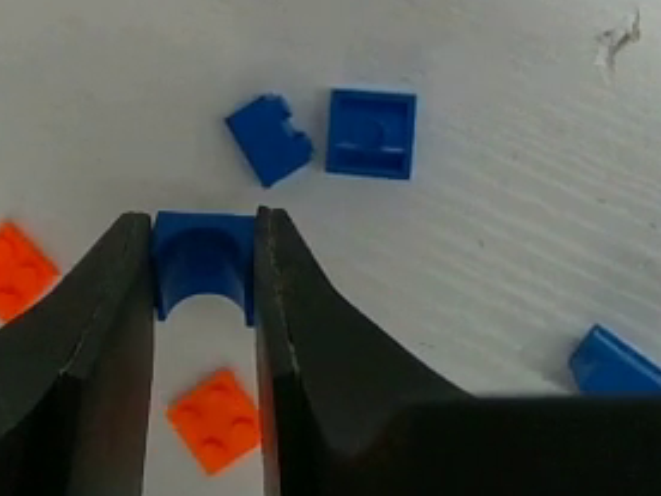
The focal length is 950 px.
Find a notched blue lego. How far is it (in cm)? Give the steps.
Position in the image: (269, 137)
Edges: (248, 101), (291, 173)
Span in pixels = sqrt((291 - 248)**2 + (173 - 101)**2) = 84 px
Actual span ~ 1.6 cm
Depth = focal length * actual span / span in pixels = 950 * 1.6 / 84 = 18.1 cm
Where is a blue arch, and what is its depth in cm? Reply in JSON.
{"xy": [204, 259], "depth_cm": 14.0}
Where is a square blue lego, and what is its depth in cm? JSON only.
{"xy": [372, 132], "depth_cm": 17.6}
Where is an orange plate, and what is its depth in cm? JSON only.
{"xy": [13, 267], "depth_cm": 20.0}
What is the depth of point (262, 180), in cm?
18.3
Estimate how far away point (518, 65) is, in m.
0.176
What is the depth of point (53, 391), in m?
0.079
